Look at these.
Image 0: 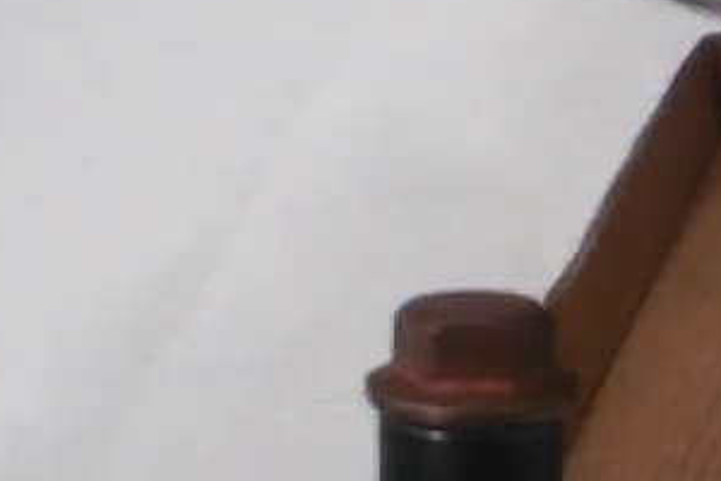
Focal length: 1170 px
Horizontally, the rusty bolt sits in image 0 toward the right.
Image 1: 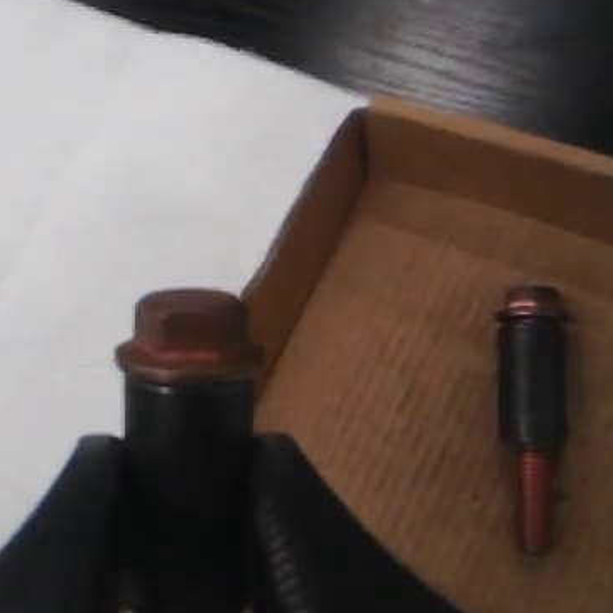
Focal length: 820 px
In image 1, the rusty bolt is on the left.
